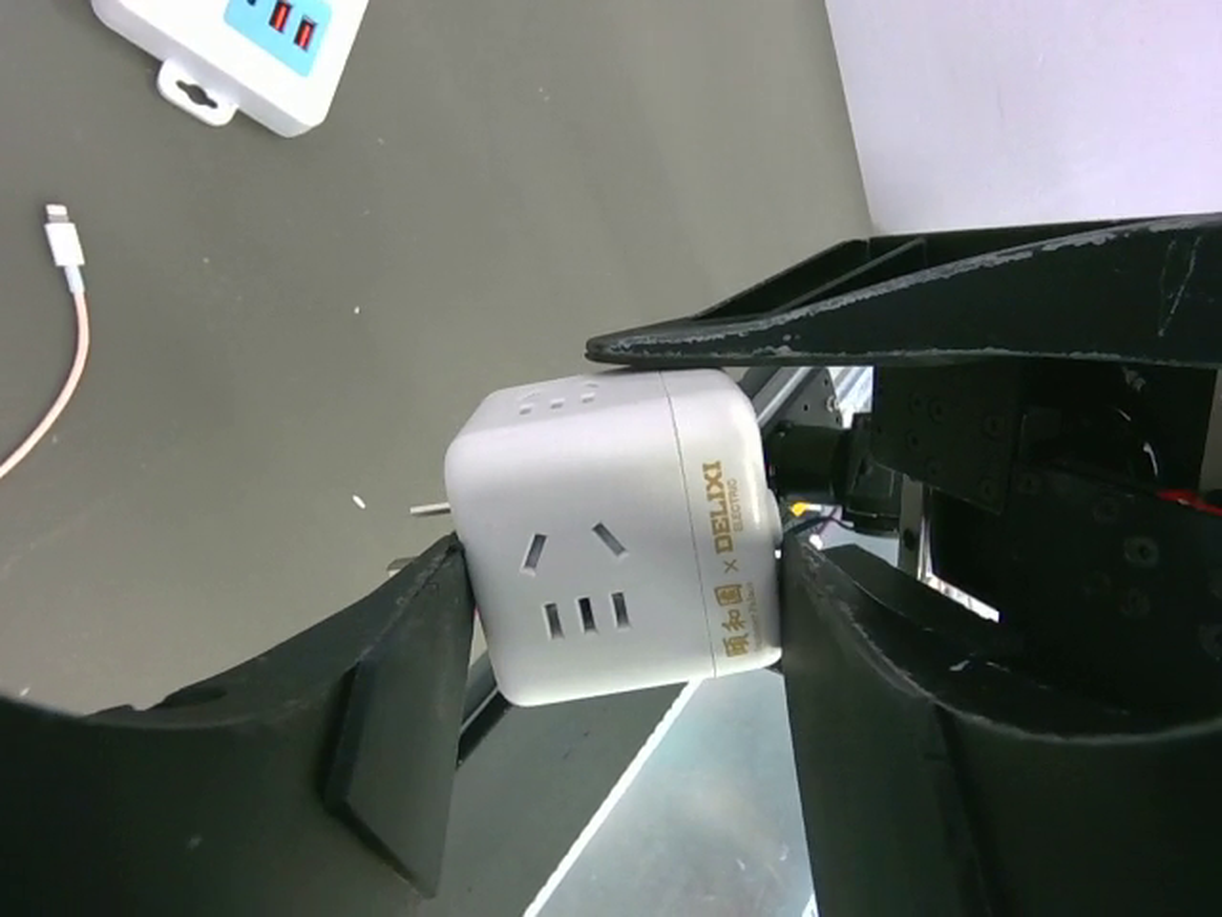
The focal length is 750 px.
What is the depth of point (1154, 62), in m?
0.546
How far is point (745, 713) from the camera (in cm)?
62.0
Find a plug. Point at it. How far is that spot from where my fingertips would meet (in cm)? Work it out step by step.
Where the fingertips would meet: pixel (625, 555), depth ≈ 14.9 cm
Plug: pixel (617, 520), depth ≈ 13.4 cm
Forward = object depth - fingertip depth = 13.4 - 14.9 = -1.5 cm
Right of the fingertips ≈ -0.1 cm
Down from the fingertips ≈ -0.8 cm
Distance = √(forward² + right² + down²) = √((-1.5)² + (-0.1)² + (-0.8)²) = 1.7 cm
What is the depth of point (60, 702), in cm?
27.5
